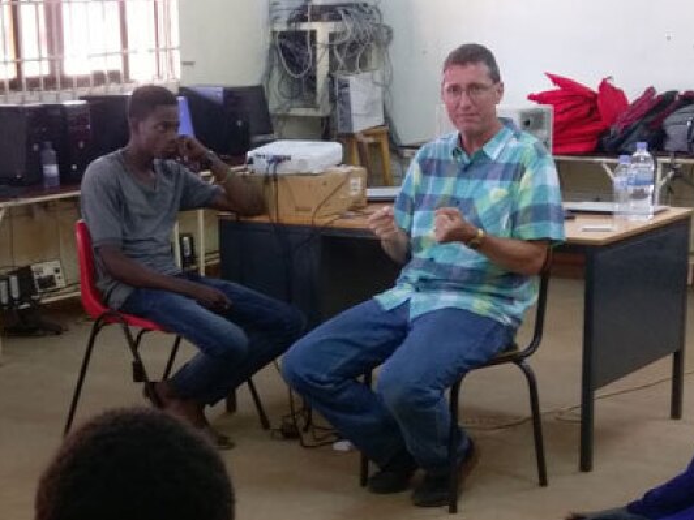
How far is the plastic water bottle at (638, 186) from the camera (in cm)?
464.8
